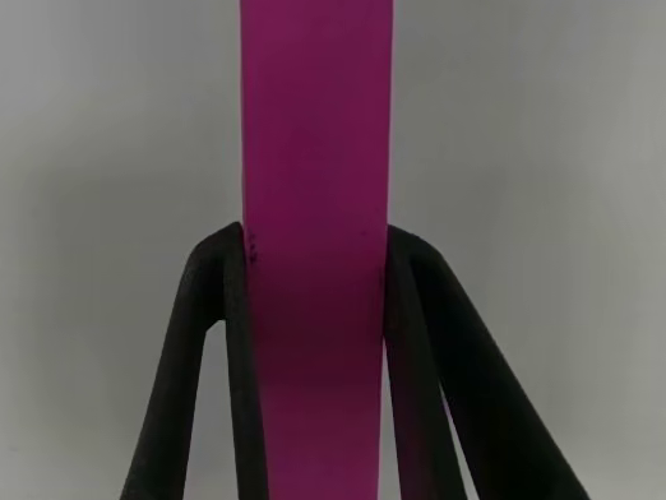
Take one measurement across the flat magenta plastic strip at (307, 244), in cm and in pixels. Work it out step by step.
Actual size ≈ 2.0 cm
Edge pixels: (245, 244), (385, 244)
Size in pixels = 385 - 245 = 140 px
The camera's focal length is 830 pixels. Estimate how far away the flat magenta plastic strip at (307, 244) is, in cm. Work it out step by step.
Depth = focal length · actual size / size in pixels = 830 · 2.0 / 140 = 11.9 cm
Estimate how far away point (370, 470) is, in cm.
13.1
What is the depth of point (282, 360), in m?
0.13
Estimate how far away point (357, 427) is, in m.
0.13
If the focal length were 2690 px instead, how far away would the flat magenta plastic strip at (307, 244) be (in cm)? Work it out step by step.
Depth = focal length · actual size / size in pixels = 2690 · 2.0 / 140 = 38.4 cm
